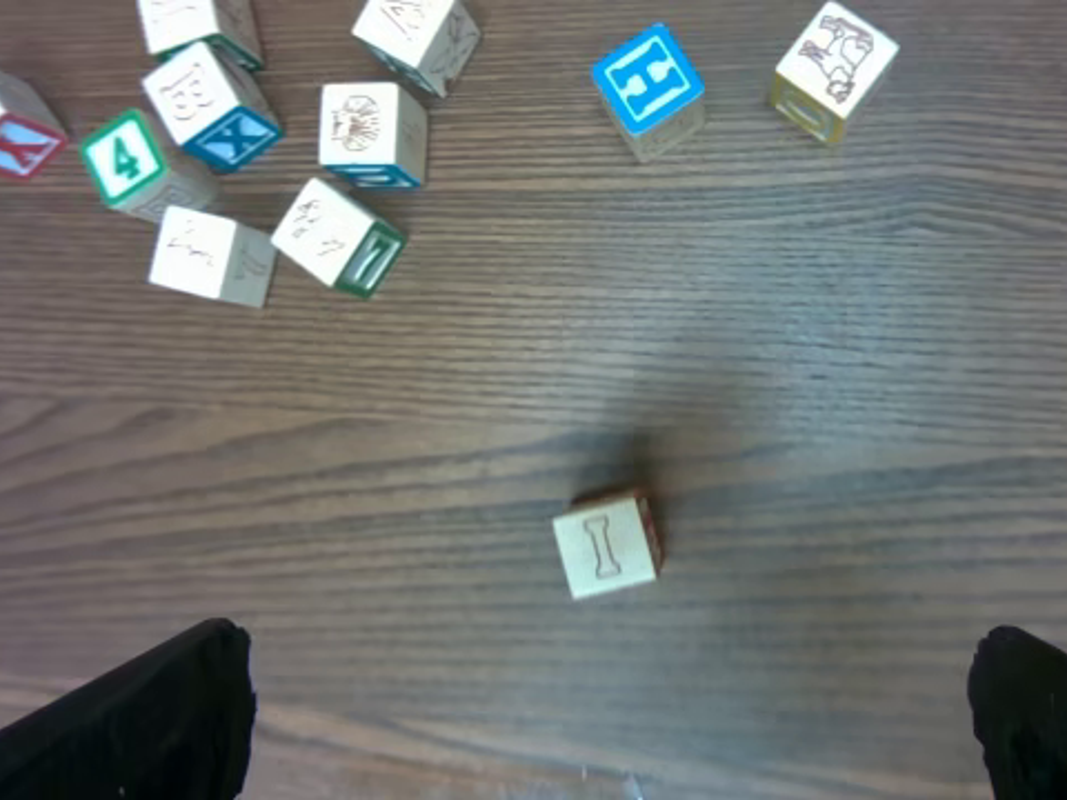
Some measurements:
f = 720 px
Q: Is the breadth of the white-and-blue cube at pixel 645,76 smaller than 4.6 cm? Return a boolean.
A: true
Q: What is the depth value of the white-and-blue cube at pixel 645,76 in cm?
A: 24.4 cm
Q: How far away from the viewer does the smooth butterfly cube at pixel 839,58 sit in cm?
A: 23.7 cm
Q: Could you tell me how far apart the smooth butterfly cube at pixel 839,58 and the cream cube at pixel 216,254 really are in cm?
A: 23.2 cm
